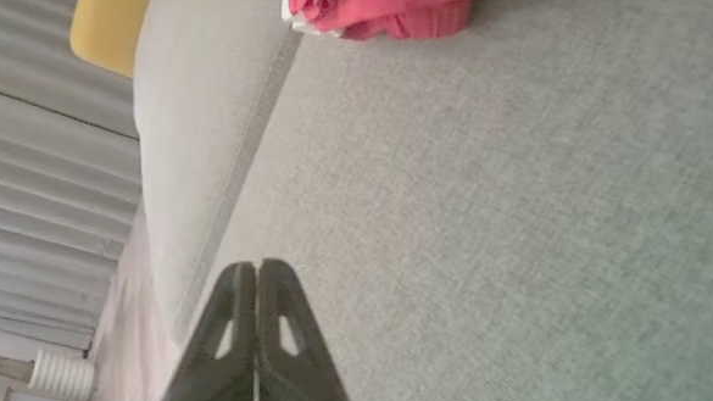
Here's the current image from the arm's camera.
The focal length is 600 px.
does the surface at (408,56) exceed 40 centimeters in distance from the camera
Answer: Nope.
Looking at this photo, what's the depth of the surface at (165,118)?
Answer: Looks like 99.8 centimeters.
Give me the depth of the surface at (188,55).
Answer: It's about 97.8 centimeters away.
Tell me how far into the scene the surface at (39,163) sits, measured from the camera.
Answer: 355.7 centimeters, roughly.
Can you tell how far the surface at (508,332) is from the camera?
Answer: That's 17.7 centimeters.
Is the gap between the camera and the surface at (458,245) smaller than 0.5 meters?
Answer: Yep.
